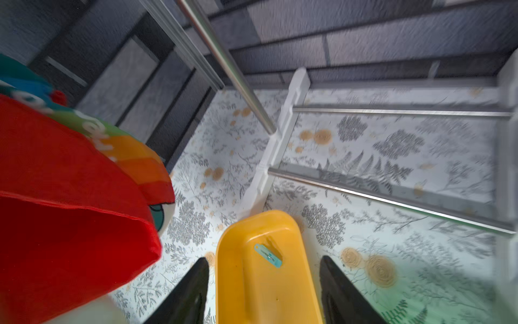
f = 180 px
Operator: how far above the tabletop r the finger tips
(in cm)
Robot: 26.1
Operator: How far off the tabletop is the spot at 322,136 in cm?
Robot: 0.0
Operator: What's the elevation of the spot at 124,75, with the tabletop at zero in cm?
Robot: 23.4
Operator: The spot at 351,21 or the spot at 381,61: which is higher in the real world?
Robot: spot at 351,21
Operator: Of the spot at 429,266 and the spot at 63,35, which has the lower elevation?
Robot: spot at 429,266
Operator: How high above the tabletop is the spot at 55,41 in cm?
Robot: 35.7
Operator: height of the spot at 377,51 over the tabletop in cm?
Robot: 4.9
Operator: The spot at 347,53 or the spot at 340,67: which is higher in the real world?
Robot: spot at 347,53
